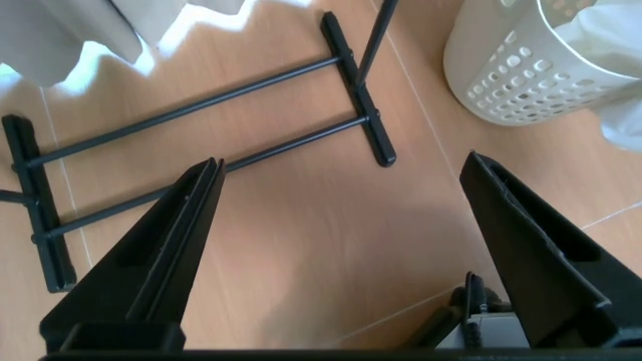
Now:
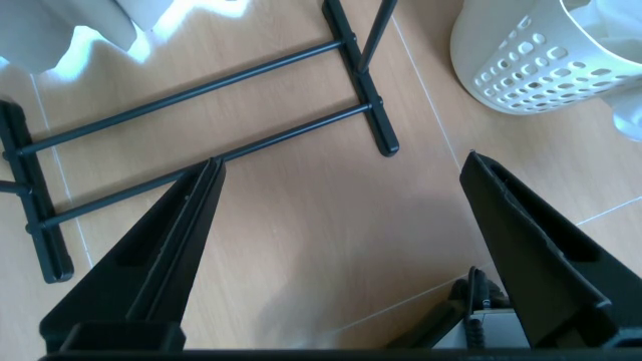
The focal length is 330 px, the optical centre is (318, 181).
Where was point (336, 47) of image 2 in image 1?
[334, 63]
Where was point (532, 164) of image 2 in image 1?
[526, 174]
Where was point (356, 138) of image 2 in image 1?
[354, 150]
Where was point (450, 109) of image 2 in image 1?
[445, 121]
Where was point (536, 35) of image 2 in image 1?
[522, 49]
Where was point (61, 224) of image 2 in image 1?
[66, 234]
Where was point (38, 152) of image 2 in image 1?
[46, 165]
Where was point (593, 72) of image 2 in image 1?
[577, 83]
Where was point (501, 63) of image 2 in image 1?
[491, 76]
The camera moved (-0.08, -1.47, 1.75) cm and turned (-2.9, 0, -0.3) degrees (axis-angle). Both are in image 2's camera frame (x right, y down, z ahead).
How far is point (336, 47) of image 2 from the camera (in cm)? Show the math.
Same point in image 1: (334, 63)
Lens distortion: small
With the camera's turn undone = (334, 63) rotated by (2.9, 0, 0.3) degrees = (335, 44)
Parallax in y = 44 - 47 = -3 px, too small to triangulate
Estimated depth: about 76.9 cm
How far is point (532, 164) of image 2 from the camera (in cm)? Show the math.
Same point in image 1: (526, 174)
Lens distortion: small
With the camera's turn undone = (526, 174) rotated by (2.9, 0, 0.3) degrees = (527, 158)
Parallax in y = 158 - 164 = -6 px, too small to triangulate
Estimated depth: about 77.5 cm
